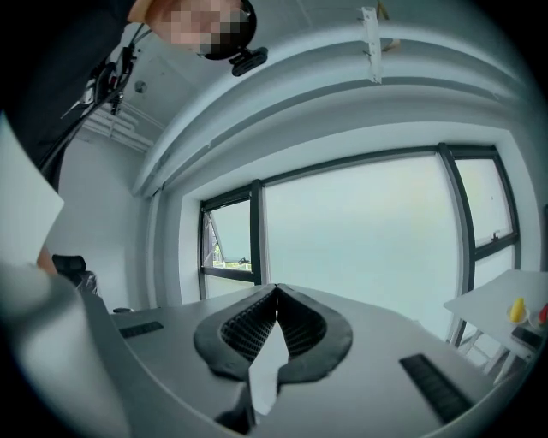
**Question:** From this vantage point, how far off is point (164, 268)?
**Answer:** ~144.5 centimetres

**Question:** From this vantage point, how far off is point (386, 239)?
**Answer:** ~71.0 centimetres

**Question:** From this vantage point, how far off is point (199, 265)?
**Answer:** ~141.8 centimetres

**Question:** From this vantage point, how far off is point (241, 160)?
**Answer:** ~94.2 centimetres

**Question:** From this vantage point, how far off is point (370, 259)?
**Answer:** ~74.4 centimetres

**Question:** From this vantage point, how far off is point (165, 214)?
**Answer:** ~160.6 centimetres

